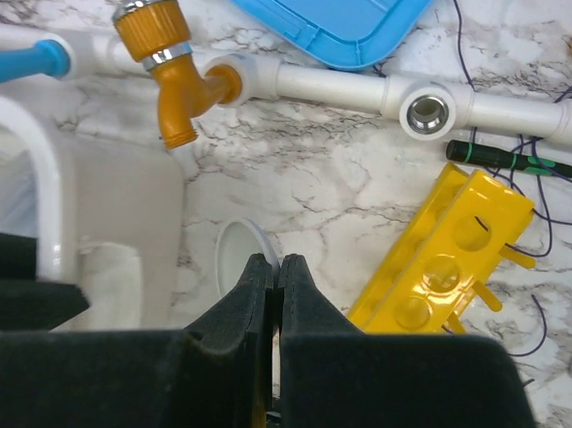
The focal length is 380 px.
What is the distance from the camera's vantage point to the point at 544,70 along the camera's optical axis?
0.938 ft

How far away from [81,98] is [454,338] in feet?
1.39

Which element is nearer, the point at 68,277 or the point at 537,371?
the point at 68,277

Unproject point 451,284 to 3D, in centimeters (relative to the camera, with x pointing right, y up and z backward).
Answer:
(10.4, -4.4, -23.5)

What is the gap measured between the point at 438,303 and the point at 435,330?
0.02 metres

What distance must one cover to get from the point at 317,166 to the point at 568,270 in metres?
0.22

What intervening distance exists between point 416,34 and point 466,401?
1.083 feet

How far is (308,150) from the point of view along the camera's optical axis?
1.095 feet

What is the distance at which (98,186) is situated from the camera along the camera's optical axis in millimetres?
219

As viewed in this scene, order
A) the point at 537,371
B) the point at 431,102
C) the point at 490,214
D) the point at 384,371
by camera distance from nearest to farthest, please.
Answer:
the point at 384,371
the point at 490,214
the point at 431,102
the point at 537,371

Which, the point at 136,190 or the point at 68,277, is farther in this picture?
the point at 136,190

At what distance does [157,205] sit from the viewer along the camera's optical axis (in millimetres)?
306

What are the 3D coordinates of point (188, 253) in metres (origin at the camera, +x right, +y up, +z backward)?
(-0.094, -0.038, -0.372)

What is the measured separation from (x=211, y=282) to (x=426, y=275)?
8.25 inches

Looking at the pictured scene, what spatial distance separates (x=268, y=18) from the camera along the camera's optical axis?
1.037 ft

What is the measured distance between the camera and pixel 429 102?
0.26m

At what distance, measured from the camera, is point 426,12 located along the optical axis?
0.30 m

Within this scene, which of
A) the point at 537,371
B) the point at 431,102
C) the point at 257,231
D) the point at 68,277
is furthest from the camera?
the point at 537,371

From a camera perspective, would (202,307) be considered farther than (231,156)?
Yes

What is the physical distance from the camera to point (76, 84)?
0.38 metres

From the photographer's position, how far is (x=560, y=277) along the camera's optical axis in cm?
30.1

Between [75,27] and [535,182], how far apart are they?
1.440ft

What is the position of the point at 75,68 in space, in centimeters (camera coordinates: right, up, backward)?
(-17.2, 11.9, -31.3)
